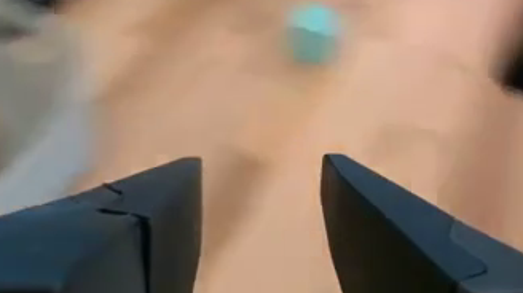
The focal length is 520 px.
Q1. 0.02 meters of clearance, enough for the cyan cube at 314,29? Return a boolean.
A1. False

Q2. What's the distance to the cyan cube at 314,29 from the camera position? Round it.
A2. Depth: 36 centimeters.

